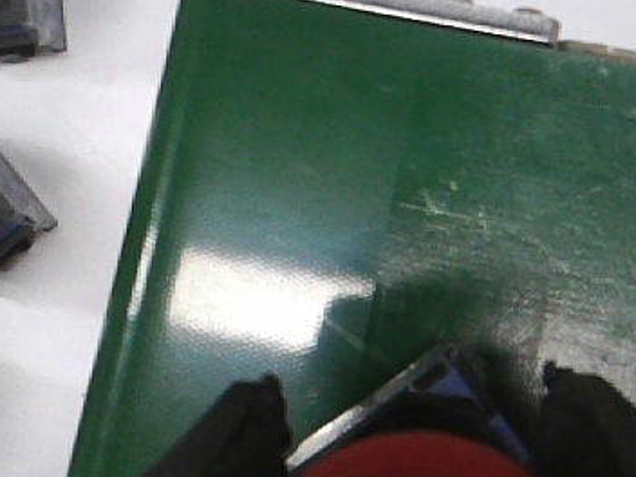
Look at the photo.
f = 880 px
### Pixel <467, 82>: more than 80 millimeters from the lens or not?
yes

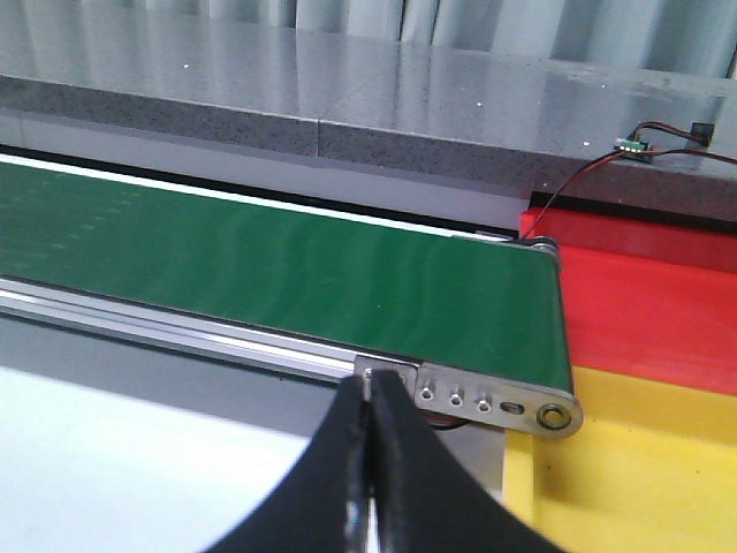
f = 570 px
### Pixel <697, 393>: more than 700 millimeters from the lens or not?
no

